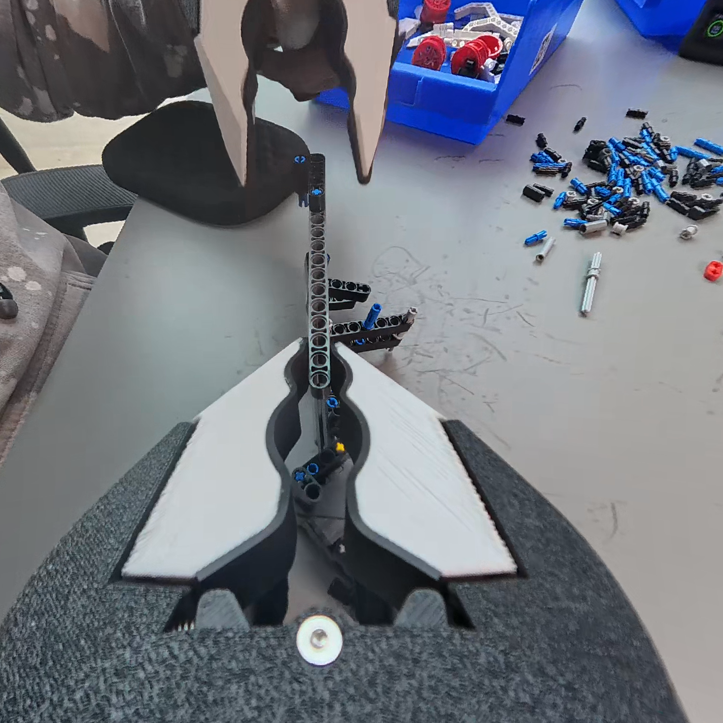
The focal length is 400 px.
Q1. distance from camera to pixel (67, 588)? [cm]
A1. It's about 5.5 cm away.

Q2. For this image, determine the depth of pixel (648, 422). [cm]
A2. Its depth is about 23.1 cm.

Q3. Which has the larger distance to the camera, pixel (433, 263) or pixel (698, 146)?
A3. The farther one is pixel (698, 146).

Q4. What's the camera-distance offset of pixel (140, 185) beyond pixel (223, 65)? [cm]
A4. About 15.1 cm.

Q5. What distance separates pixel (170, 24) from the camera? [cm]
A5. Looks like 28.6 cm.

